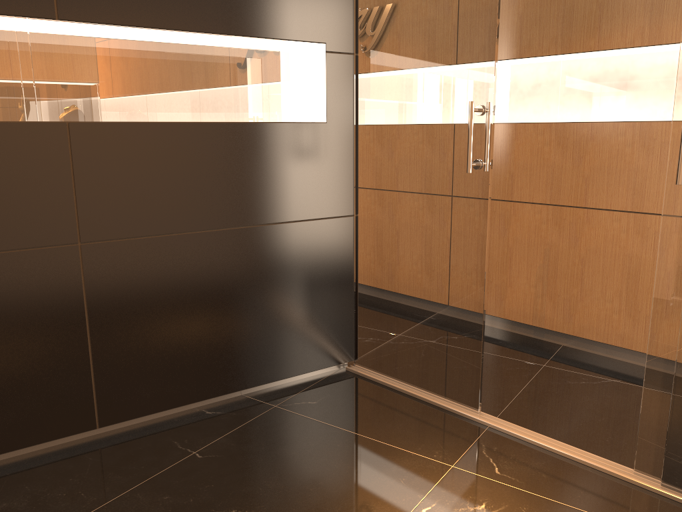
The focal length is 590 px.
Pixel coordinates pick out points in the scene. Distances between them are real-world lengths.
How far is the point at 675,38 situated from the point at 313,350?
2.59m

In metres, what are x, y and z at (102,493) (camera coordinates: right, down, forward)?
(-0.95, 0.95, 2.36)

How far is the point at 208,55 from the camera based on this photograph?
2.75 metres

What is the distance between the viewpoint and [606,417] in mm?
2957

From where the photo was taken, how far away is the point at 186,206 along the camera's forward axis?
281 cm

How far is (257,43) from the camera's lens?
2.88 metres

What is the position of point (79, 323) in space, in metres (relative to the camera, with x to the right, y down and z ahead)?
(-1.17, 0.30, 2.63)

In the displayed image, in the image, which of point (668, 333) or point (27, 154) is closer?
point (668, 333)

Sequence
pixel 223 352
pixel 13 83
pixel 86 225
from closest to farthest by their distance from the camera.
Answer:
1. pixel 13 83
2. pixel 86 225
3. pixel 223 352

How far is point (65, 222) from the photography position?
253 cm

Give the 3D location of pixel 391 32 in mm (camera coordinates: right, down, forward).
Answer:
(257, -1127, 2979)

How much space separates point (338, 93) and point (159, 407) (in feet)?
6.12

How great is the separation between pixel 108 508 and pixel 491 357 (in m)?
2.38

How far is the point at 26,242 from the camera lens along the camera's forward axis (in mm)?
2457

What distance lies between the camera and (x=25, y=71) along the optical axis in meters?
2.36

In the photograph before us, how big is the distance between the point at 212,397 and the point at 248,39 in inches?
71.0

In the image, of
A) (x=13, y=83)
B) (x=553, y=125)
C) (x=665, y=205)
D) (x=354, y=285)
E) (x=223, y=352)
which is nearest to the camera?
(x=665, y=205)

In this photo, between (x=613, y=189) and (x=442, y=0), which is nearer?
(x=442, y=0)

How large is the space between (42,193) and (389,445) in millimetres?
1863

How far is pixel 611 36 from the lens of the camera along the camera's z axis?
3.38 metres

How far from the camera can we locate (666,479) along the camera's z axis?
91.1 inches

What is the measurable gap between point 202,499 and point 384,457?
2.61 ft

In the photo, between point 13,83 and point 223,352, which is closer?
point 13,83
